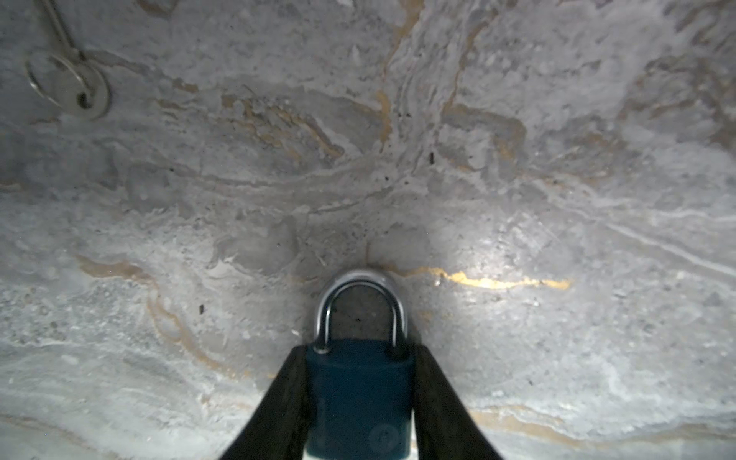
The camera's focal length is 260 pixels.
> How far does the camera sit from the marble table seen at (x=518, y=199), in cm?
Approximately 8.1 centimetres.
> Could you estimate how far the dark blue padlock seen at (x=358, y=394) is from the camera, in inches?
Maybe 3.2 inches.
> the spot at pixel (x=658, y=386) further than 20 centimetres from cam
no
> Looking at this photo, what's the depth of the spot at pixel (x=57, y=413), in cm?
Roughly 11.8 centimetres from the viewpoint.
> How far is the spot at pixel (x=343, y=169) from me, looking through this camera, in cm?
Estimated at 8.4 centimetres.
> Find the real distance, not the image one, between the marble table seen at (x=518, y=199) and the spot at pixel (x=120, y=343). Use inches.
Straight line: 6.3 inches.
